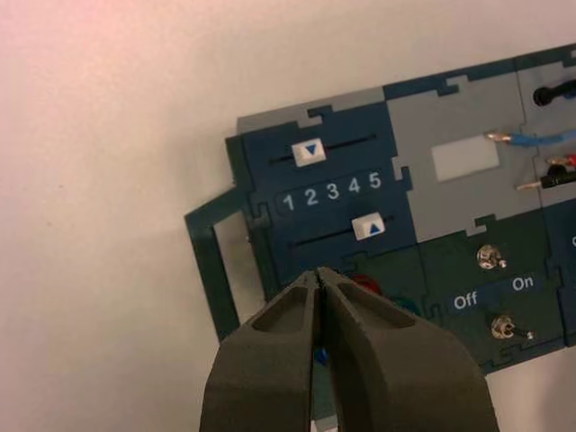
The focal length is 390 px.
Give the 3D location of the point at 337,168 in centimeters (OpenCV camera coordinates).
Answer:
(3.2, -3.1, 25.7)

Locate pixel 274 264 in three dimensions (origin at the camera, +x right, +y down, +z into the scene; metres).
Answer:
(-0.009, 0.032, 0.255)

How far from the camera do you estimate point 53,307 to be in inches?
12.58

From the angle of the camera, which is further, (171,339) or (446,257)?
(171,339)

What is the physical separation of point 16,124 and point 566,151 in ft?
1.378

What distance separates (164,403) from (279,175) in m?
0.229

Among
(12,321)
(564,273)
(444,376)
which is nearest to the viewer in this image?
(444,376)

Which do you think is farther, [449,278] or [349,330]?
[449,278]

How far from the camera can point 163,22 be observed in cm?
32.1

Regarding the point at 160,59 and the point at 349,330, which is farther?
the point at 160,59

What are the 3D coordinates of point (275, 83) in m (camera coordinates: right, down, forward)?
(-0.010, -0.114, 0.335)

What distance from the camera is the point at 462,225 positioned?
0.894ft

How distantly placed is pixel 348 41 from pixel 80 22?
0.726ft

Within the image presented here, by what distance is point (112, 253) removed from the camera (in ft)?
1.063

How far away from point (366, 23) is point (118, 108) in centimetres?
22.5

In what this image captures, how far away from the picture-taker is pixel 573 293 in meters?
0.286

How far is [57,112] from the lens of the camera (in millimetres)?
313

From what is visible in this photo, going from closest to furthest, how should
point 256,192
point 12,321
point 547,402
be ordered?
point 256,192
point 12,321
point 547,402

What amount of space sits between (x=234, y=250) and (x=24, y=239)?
0.172 meters

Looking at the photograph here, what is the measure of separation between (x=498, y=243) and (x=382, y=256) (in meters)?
0.088

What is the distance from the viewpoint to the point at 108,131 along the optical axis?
319 millimetres

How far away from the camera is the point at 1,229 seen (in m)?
0.312

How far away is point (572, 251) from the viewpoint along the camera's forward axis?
28.5 cm
